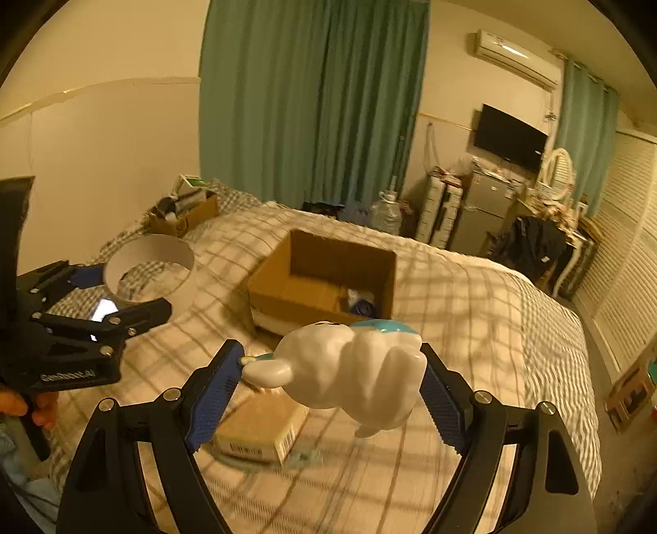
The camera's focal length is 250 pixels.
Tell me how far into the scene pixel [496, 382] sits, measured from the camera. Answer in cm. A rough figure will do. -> Around 30 centimetres.
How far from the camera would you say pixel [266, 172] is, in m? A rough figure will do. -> About 1.63 metres.
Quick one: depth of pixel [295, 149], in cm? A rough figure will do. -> Somewhere near 194 centimetres.
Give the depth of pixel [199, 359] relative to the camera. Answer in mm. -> The depth is 308 millimetres.
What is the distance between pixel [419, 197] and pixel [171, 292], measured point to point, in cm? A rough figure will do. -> ~246 centimetres
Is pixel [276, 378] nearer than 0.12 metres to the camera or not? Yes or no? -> Yes.
